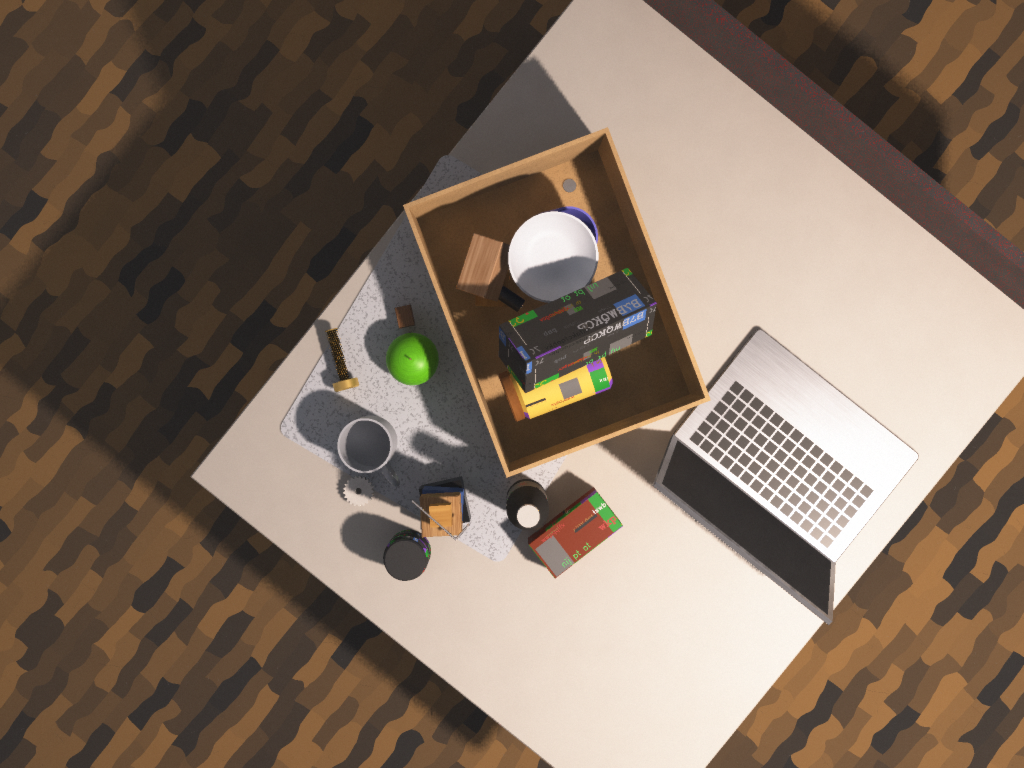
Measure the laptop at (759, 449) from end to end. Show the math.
Actual size ≈ 30.1 cm
Opposite edges: (702, 404), (861, 529)
Apparent size = √((861 - 702)² + (529 - 404)²) = 202 px
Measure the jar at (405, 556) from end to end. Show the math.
Actual size ≈ 7.3 cm
Opposite edges: (395, 578), (418, 532)
Apparent size = √((418 - 395)² + (578 - 532)²) = 51 px
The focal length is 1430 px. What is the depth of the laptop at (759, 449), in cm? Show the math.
Distance from the camera = focal length × actual size / apparent size = 1430 × 30.1 / 202 = 213.1 cm
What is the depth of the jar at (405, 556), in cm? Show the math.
Distance from the camera = focal length × actual size / apparent size = 1430 × 7.3 / 51 = 204.7 cm
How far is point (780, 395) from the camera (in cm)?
212.9
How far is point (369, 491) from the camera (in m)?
2.128
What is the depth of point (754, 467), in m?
2.131
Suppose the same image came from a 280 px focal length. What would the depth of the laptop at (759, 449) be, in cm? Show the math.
Distance from the camera = focal length × actual size / apparent size = 280 × 30.1 / 202 = 41.7 cm
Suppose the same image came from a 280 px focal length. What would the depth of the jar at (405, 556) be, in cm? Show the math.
Distance from the camera = focal length × actual size / apparent size = 280 × 7.3 / 51 = 40.1 cm
